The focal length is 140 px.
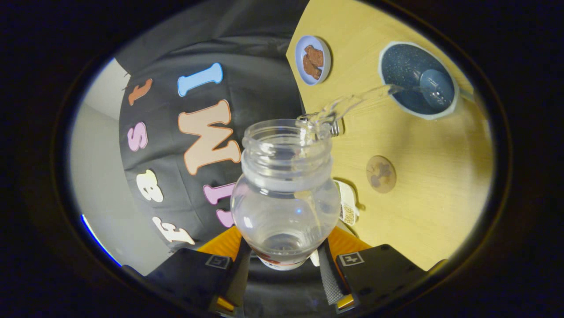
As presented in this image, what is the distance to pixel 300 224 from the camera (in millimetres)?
76

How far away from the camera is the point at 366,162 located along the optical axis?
302 millimetres

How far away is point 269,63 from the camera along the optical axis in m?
0.571

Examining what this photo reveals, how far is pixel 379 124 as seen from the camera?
0.233 metres

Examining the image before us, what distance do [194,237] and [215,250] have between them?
3.277 ft

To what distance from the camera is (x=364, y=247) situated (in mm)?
77

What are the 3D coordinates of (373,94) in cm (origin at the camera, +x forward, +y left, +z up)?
(21.2, -17.4, 15.8)

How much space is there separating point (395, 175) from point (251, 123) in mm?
612

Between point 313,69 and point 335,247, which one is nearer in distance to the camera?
point 335,247

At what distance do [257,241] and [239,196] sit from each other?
3.5 cm

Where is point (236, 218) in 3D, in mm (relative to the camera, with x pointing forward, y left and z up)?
(83, 31, -39)

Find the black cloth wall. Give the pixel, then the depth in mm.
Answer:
(246, 79), 589 mm

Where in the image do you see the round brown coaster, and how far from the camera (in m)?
[381, 174], 0.259 m

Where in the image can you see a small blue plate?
[302, 49]

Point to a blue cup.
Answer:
(416, 82)

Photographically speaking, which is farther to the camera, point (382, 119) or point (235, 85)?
point (235, 85)

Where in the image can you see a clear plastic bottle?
[286,198]

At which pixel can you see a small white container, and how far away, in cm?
(348, 203), 38.8 cm

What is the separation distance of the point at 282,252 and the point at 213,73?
0.888 m

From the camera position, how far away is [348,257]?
63 millimetres

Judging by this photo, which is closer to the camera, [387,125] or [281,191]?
[281,191]

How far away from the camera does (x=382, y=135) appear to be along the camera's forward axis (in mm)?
234

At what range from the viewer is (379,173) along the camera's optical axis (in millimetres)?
265
